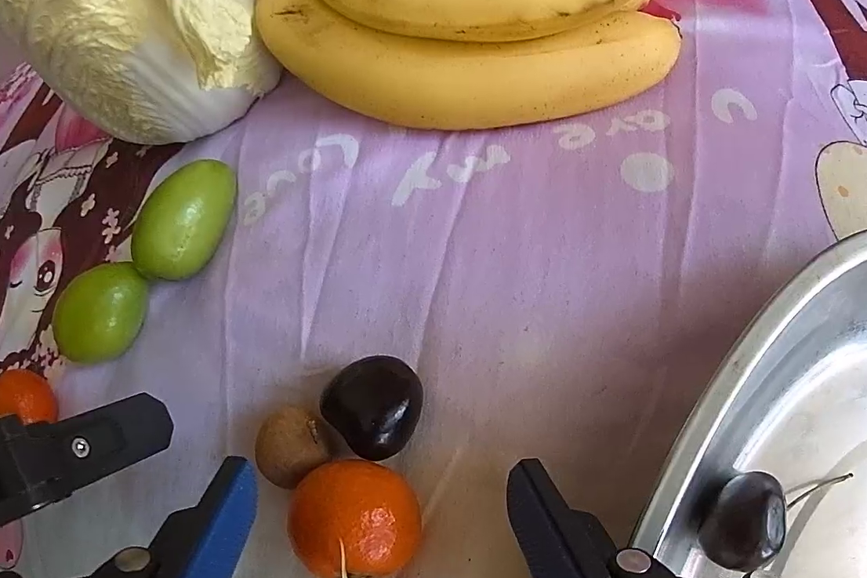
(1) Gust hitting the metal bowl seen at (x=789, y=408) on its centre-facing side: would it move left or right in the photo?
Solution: Right
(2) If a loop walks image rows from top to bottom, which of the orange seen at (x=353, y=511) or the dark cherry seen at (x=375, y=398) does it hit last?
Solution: The orange
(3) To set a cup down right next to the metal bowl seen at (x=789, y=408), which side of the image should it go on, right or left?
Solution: Right
